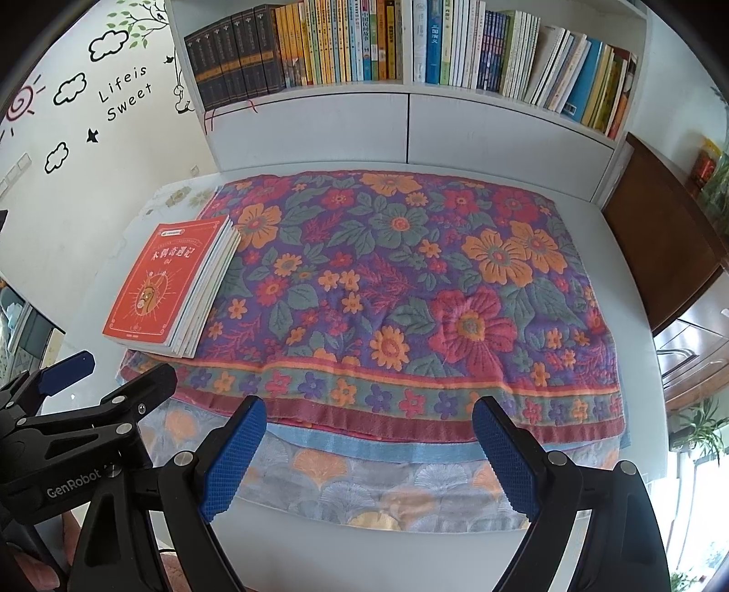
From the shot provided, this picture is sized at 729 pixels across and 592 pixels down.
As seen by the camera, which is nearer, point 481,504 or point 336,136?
point 481,504

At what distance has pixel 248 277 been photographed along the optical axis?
384mm

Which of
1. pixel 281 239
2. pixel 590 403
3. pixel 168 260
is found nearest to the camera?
pixel 590 403

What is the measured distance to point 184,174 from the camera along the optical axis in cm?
156.7

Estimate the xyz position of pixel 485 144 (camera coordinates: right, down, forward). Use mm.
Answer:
(254, -383, 477)

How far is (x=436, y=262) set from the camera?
39.0 cm

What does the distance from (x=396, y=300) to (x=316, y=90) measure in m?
0.475

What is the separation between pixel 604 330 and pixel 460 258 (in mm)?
255

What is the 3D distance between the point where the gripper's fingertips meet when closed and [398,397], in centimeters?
17.7

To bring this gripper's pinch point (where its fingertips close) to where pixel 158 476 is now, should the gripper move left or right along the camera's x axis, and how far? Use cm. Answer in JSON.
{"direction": "left", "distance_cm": 6.6}

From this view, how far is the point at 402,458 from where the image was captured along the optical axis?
0.263 meters

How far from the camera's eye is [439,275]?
0.375 m

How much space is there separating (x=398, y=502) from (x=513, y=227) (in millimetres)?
455

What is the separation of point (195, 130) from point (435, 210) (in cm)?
224.0

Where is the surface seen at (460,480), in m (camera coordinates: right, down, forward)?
(0.098, 0.167, 0.252)

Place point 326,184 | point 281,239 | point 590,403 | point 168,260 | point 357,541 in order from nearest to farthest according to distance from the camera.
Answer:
point 357,541 < point 590,403 < point 168,260 < point 281,239 < point 326,184

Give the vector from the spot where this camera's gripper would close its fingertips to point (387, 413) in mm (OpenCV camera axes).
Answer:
(21, 60, 160)

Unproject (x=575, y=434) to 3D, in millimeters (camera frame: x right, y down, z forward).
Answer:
(249, 134, 248)

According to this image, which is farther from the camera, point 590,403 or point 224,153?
point 224,153

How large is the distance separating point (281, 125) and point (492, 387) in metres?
0.652

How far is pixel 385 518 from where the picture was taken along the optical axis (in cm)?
23.9

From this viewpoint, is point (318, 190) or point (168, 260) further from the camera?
point (318, 190)

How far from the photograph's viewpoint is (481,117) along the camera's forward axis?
0.425 meters

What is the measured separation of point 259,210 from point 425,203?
0.305m

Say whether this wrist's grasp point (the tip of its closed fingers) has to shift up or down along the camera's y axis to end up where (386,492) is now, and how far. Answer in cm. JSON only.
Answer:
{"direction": "down", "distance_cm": 13.8}

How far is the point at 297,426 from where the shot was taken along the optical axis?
28.1cm

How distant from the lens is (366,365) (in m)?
0.315
